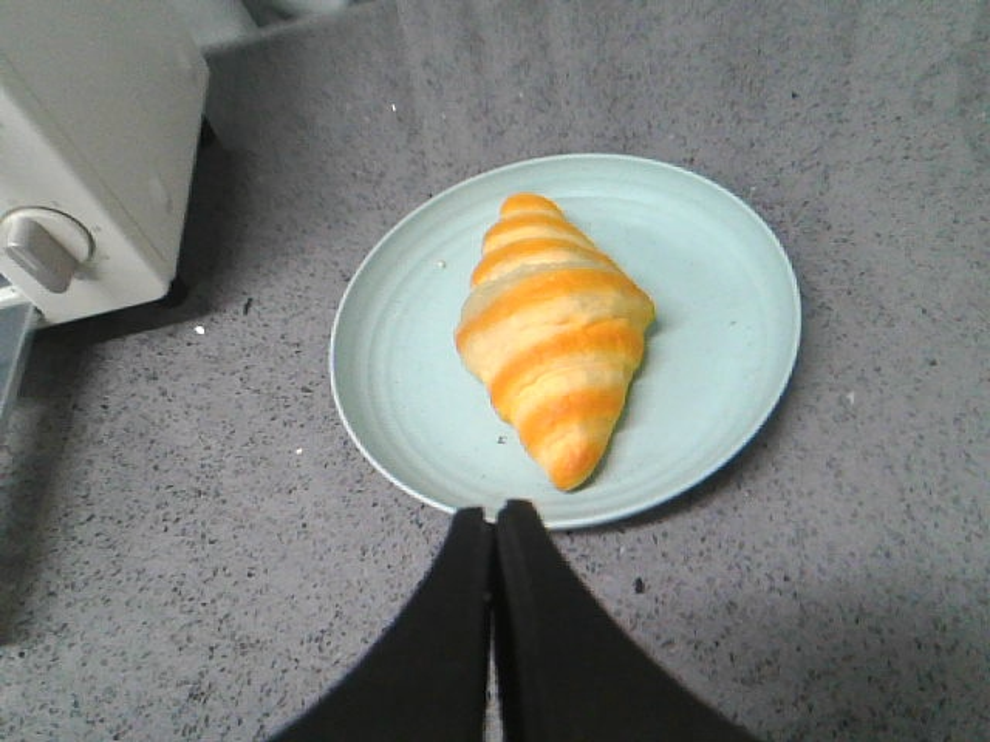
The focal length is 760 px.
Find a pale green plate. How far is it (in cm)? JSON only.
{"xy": [716, 274], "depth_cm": 34.1}
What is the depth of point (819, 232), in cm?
35.2
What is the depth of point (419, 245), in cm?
38.0
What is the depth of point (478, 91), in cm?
47.6
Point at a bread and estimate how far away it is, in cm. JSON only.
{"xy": [554, 320], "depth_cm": 29.4}
